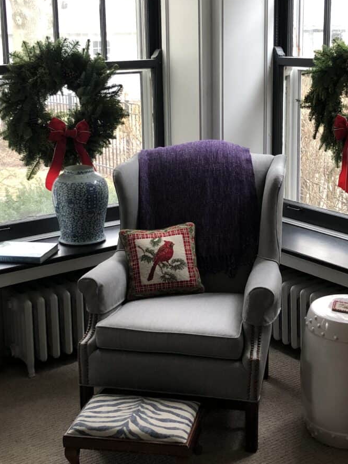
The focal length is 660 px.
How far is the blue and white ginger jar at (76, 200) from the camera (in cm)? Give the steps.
Endpoints: (79, 164), (79, 246)
True span ≈ 37.2 cm
Span in the image = 246 − 164 = 82 px
Depth = focal length × true span ÷ span in the image = 660 × 37.2 ÷ 82 = 299.4 cm
